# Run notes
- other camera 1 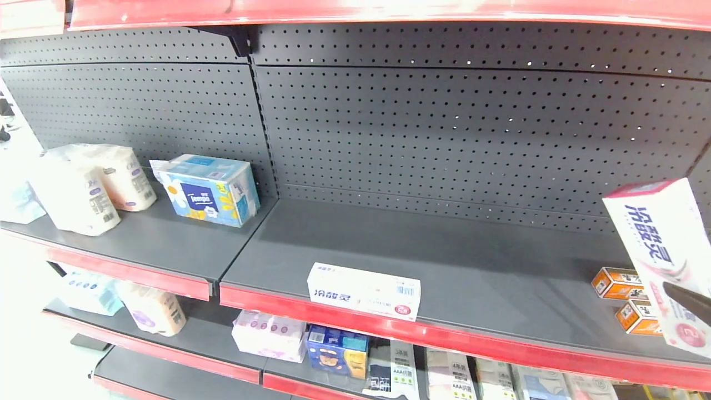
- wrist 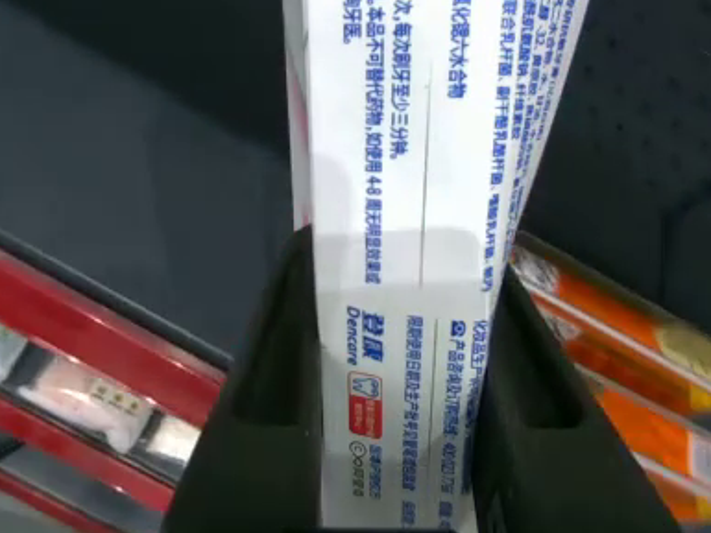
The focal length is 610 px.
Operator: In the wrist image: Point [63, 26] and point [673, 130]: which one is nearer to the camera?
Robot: Point [63, 26].
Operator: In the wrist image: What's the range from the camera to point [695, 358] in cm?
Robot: 28 cm.
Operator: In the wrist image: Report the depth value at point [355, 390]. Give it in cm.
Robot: 9 cm.
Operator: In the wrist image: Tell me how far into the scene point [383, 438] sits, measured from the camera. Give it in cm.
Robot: 10 cm.
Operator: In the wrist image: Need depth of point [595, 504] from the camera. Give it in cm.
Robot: 7 cm.
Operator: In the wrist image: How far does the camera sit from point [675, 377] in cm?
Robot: 27 cm.
